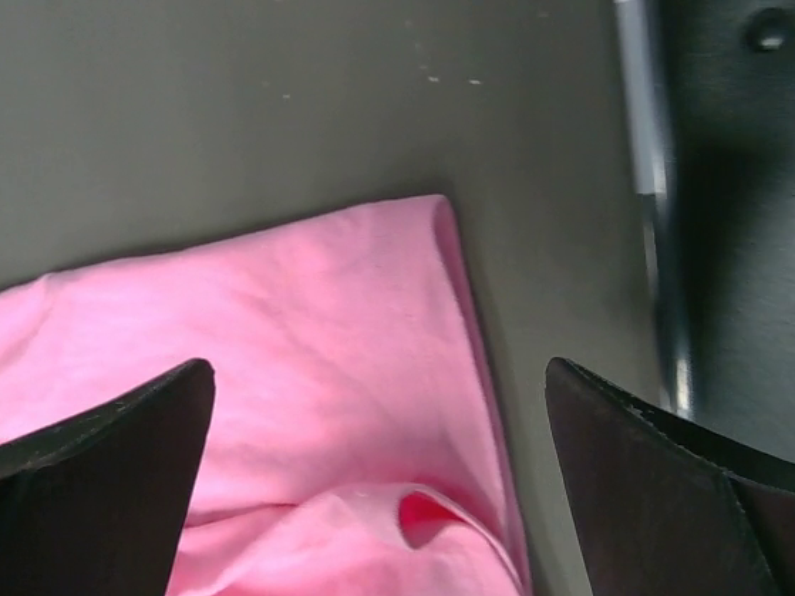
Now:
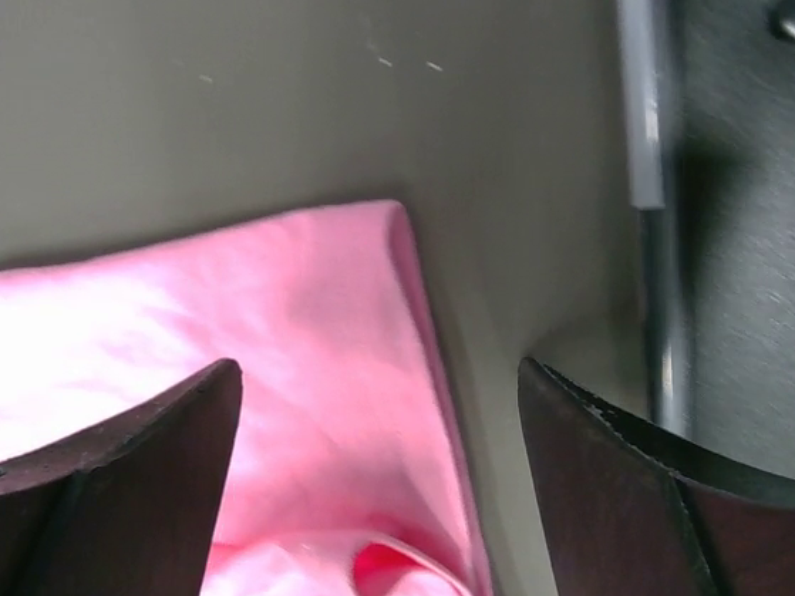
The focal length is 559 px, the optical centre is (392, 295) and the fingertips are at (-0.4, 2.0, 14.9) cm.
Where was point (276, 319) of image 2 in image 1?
[339, 299]
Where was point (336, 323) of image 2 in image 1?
[390, 301]
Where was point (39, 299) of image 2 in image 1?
[142, 283]
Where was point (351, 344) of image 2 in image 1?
[403, 321]
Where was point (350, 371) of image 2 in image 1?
[402, 345]
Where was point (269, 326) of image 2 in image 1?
[333, 305]
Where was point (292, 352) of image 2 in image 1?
[352, 328]
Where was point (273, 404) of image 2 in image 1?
[334, 377]
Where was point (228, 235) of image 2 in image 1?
[301, 226]
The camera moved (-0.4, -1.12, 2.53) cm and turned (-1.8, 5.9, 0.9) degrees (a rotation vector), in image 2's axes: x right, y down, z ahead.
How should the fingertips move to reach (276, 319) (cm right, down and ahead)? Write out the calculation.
Same point in image 1: (339, 299)
Lens distortion: small
Corrected for the turn = (339, 299) rotated by (1.8, -5.9, -0.9) degrees = (280, 283)
Parallax in y = 283 − 319 = -36 px
Pixels from centre = 283 − 295 = -12 px
Depth = (focal length × move down − pixels from centre × move ahead) ÷ parallax = (559 × (-1.12) − (-12) × 2.53) ÷ (-36) = (-626.08 − (-30.36)) ÷ (-36) = -595.72 ÷ (-36) = 16.5 cm
Right of the camera = (x − centre x) × depth ÷ focal length = (276 − 392) × 16.5 ÷ 559 = -3.4 cm
Down from the camera = (y − centre y) × depth ÷ focal length = (319 − 295) × 16.5 ÷ 559 = 0.7 cm
From the fingertips = (right, down, depth) − fingertips = (-3.4, 0.7, 16.5) − (-0.4, 2.0, 14.9) = (-3.0, -1.3, 1.6) cm
Between the fingers? no
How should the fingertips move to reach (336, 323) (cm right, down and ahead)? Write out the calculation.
Same point in image 1: (390, 301)
Lens distortion: small
Corrected for the turn = (390, 301) rotated by (1.8, -5.9, -0.9) degrees = (332, 284)
Parallax in y = 284 − 323 = -39 px
Pixels from centre = 284 − 295 = -11 px
Depth = (focal length × move down − pixels from centre × move ahead) ÷ parallax = (559 × (-1.12) − (-11) × 2.53) ÷ (-39) = (-626.08 − (-27.83)) ÷ (-39) = -598.25 ÷ (-39) = 15.3 cm
Right of the camera = (x − centre x) × depth ÷ focal length = (336 − 392) × 15.3 ÷ 559 = -1.5 cm
Down from the camera = (y − centre y) × depth ÷ focal length = (323 − 295) × 15.3 ÷ 559 = 0.8 cm
From the fingertips = (right, down, depth) − fingertips = (-1.5, 0.8, 15.3) − (-0.4, 2.0, 14.9) = (-1.1, -1.2, 0.4) cm
Between the fingers? maybe
